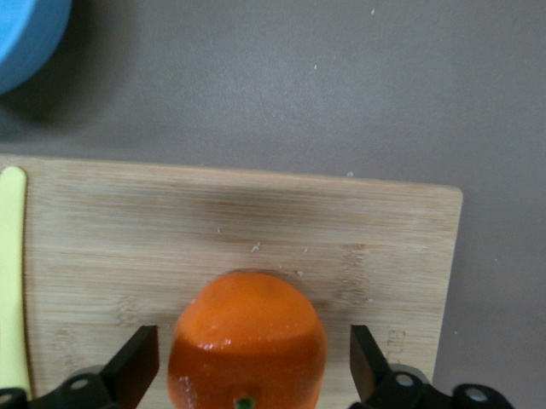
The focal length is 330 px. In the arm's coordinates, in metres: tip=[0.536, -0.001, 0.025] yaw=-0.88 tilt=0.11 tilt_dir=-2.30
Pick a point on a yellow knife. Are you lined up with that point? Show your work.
Yellow knife: at (13, 282)
Spot straight below the gripper: (255, 332)
Gap right in the picture: about -0.128 m
Gap up in the picture: about 0.023 m
Picture right, in the arm's axes = (cos(yaw), sin(yaw)) = (cos(-0.88), sin(-0.88)) = (0.637, -0.771)
Picture up, in the arm's axes = (-sin(yaw), cos(yaw)) = (0.771, 0.637)
Move = gap right * picture right + gap up * picture up = -0.128 * (0.637, -0.771) + 0.023 * (0.771, 0.637) = (-0.064, 0.113) m
Target = tip + move = (0.536, -0.001) + (-0.064, 0.113) = (0.472, 0.112) m
Distance to move = sqrt((-0.064)^2 + 0.113^2) = 0.130 m
Lined up (within 0.02 m)? 0.130 >= 0.02, so no
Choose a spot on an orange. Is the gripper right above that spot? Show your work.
Orange: at (248, 342)
Spot straight below the gripper: (255, 332)
Gap right in the picture: about -0.001 m
Gap up in the picture: about 0.013 m (measured in the arm's xy plane; from this camera angle, the point appears below the landing spot)
Picture right, in the arm's axes = (cos(yaw), sin(yaw)) = (cos(-0.88), sin(-0.88)) = (0.637, -0.771)
Picture up, in the arm's axes = (-sin(yaw), cos(yaw)) = (0.771, 0.637)
Move = gap right * picture right + gap up * picture up = -0.001 * (0.637, -0.771) + 0.013 * (0.771, 0.637) = (0.009, 0.009) m
Target = tip + move = (0.536, -0.001) + (0.009, 0.009) = (0.545, 0.008) m
Distance to move = sqrt(0.009^2 + 0.009^2) = 0.013 m
Lined up (within 0.02 m)? 0.013 < 0.02, so yes
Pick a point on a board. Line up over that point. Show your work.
Board: at (129, 239)
Spot straight below the gripper: (255, 332)
Gap right in the picture: about -0.067 m
Gap up in the picture: about 0.043 m
Picture right, in the arm's axes = (cos(yaw), sin(yaw)) = (cos(-0.88), sin(-0.88)) = (0.637, -0.771)
Picture up, in the arm's axes = (-sin(yaw), cos(yaw)) = (0.771, 0.637)
Move = gap right * picture right + gap up * picture up = -0.067 * (0.637, -0.771) + 0.043 * (0.771, 0.637) = (-0.010, 0.079) m
Target = tip + move = (0.536, -0.001) + (-0.010, 0.079) = (0.526, 0.078) m
Distance to move = sqrt((-0.010)^2 + 0.079^2) = 0.080 m
Lined up before the move (within 0.02 m)? 0.080 >= 0.02, so no
